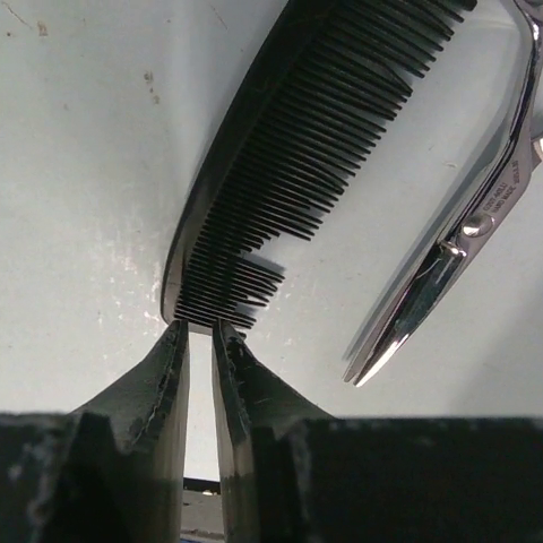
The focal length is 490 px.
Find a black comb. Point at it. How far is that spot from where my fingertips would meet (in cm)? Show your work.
Where the fingertips would meet: pixel (200, 329), depth: about 14.9 cm
Black comb: pixel (346, 50), depth: about 10.3 cm
Ahead = object depth - fingertip depth = 10.3 - 14.9 = -4.6 cm
Right of the fingertips: about 3.1 cm
Down from the fingertips: about -6.5 cm
Straight-line distance = sqrt(ahead^2 + right^2 + down^2) = sqrt((-4.6)^2 + 3.1^2 + (-6.5)^2) = 8.5 cm
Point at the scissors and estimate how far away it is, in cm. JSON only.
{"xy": [482, 200], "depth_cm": 12.5}
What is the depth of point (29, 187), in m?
0.13
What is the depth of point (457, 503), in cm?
3.1
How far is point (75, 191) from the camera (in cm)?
13.3
